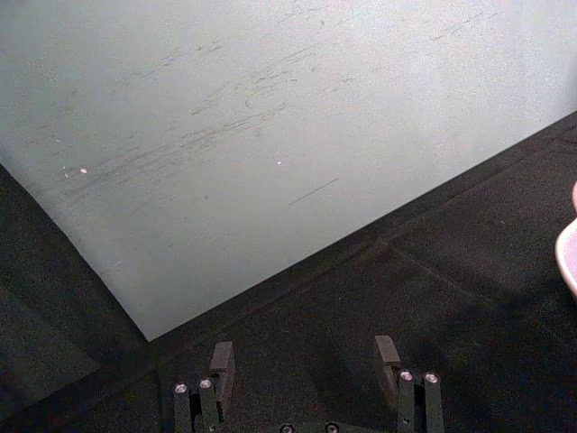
Is pixel <199, 189> nearer the camera than pixel <290, 331> is?
1: Yes 2: No
2
Let me know the depth of pixel <417, 188>.
1: 0.85 metres 2: 0.40 metres
1
Q: distance between pixel <417, 188> and pixel <353, 76>?
1: 1.15 metres 2: 0.31 metres 3: 2.19 metres 4: 0.60 metres
2
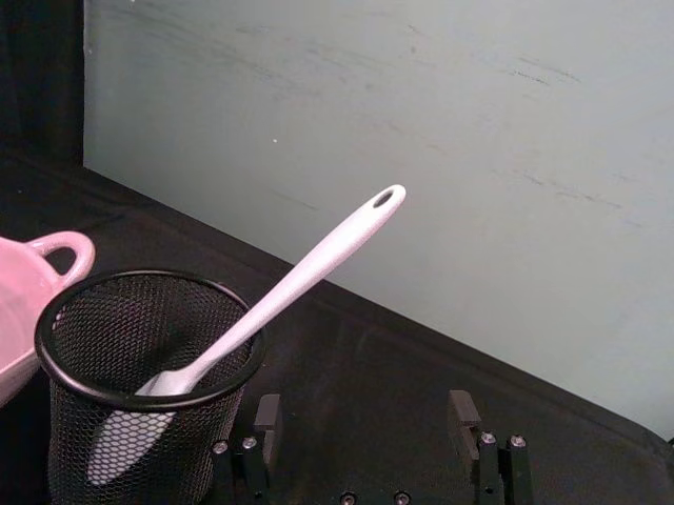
Is pixel <421, 86> nearer the camera than pixel <291, 347> is?
1: Yes 2: No
2
Let me know the depth of pixel <542, 255>.
1: 1.64 metres 2: 0.42 metres 3: 0.66 metres 4: 1.04 metres
3
Q: distance between pixel <291, 347> and pixel <23, 304>?
1: 0.19 metres 2: 0.13 metres 3: 0.09 metres 4: 0.27 metres
1
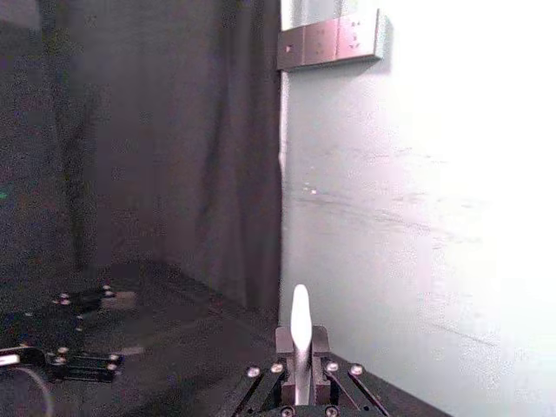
Is pixel <27, 199> nearer the camera than pixel <169, 376> is?
1: No 2: Yes
1
Let me know the depth of pixel <135, 29>.
1: 0.69 metres 2: 1.44 metres 3: 1.00 metres
1
Q: distance between pixel <360, 73> and pixel <488, 16>?
1: 0.61 metres 2: 0.24 metres 3: 0.15 metres 4: 0.38 metres
2
